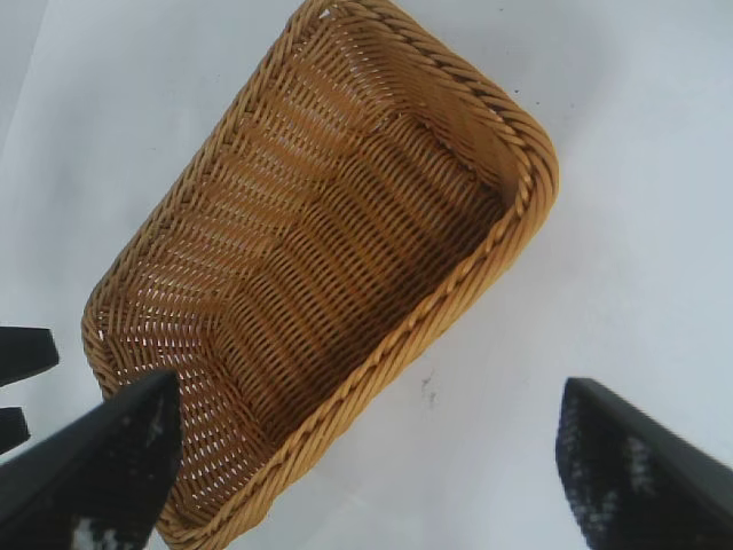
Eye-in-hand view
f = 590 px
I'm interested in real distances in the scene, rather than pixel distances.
Distance (the point at (267, 395), the point at (439, 266)) = 15 centimeters
the point at (236, 410) depth from viewpoint = 38 centimeters
measured depth of the point at (632, 125) = 30 centimeters
the point at (13, 312) depth from viewpoint = 57 centimeters
the point at (439, 266) or the point at (653, 435) nearer camera = The point at (653, 435)
range to the point at (574, 421) = 11 centimeters
the point at (267, 395) depth = 39 centimeters
